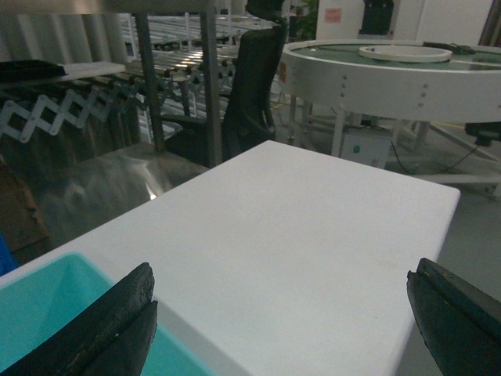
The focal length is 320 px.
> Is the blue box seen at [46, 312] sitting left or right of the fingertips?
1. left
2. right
1.
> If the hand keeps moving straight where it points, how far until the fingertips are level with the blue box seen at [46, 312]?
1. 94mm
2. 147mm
2.
